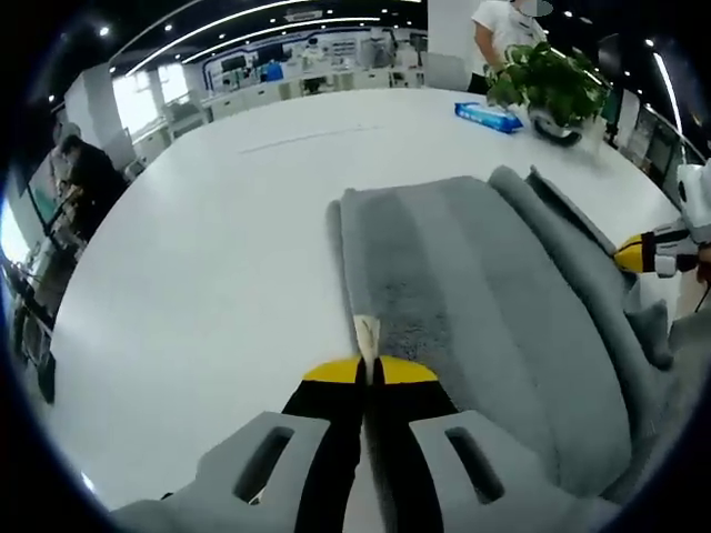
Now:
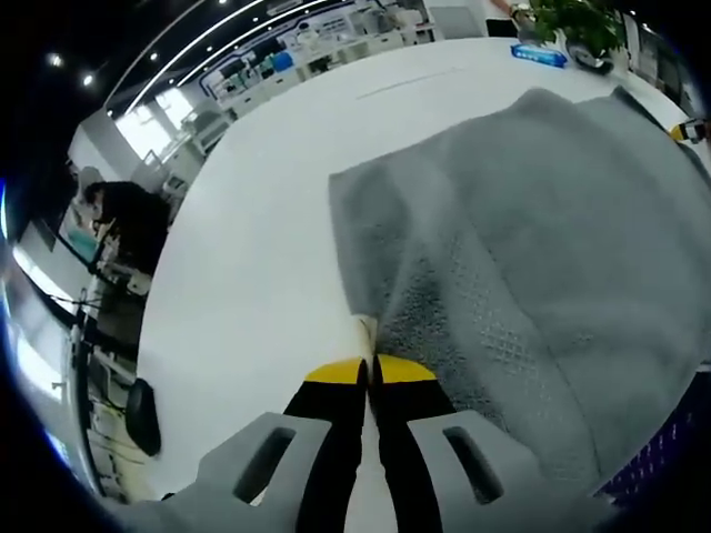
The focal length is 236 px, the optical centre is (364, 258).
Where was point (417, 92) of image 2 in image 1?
[289, 154]
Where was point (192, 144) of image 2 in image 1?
[166, 133]
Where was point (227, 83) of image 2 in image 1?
[225, 76]
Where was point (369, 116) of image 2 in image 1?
[229, 178]
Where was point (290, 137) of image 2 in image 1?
[182, 181]
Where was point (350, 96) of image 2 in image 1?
[249, 144]
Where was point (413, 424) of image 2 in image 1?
on the gripper
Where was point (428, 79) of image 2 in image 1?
[321, 136]
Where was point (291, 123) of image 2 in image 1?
[196, 163]
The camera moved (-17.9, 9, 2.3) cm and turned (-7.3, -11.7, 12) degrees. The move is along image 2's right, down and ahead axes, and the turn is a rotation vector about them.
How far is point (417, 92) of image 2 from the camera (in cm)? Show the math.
In image 1: (289, 154)
Lens distortion: too large to triangulate
Depth by eye ≈ 31.8 cm
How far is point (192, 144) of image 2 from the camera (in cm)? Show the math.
In image 1: (166, 133)
Lens distortion: too large to triangulate
Depth by eye ≈ 180.6 cm
